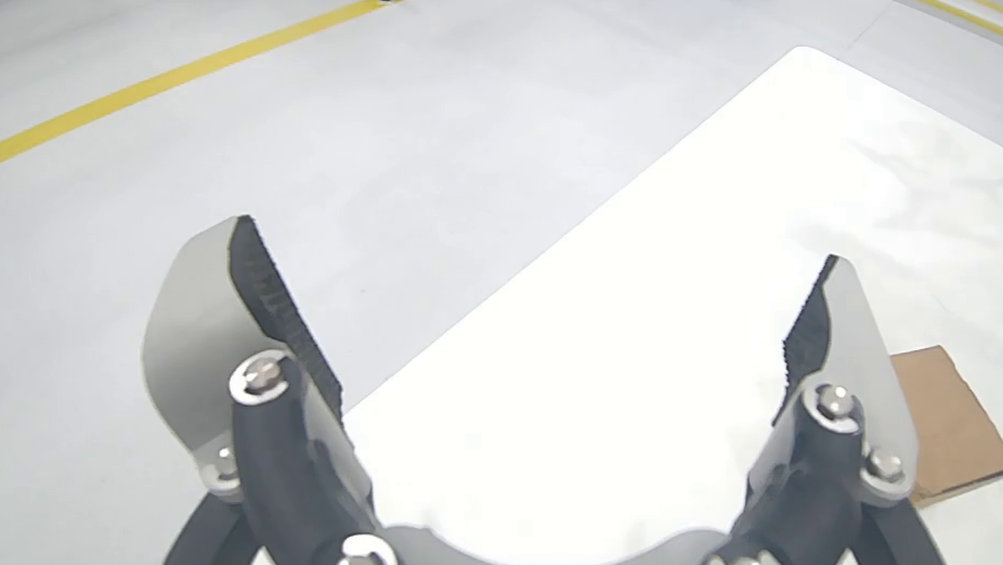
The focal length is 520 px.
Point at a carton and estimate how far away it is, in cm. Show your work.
Pixel: (948, 425)
Edges: (938, 346), (967, 490)
Apparent size = sqrt((967 - 938)^2 + (490 - 346)^2) = 147 px
True size ≈ 8.8 cm
Depth = focal length * true size / apparent size = 520 * 8.8 / 147 = 31.1 cm
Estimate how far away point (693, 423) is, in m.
0.364
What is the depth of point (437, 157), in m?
1.404
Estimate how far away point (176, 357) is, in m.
0.076
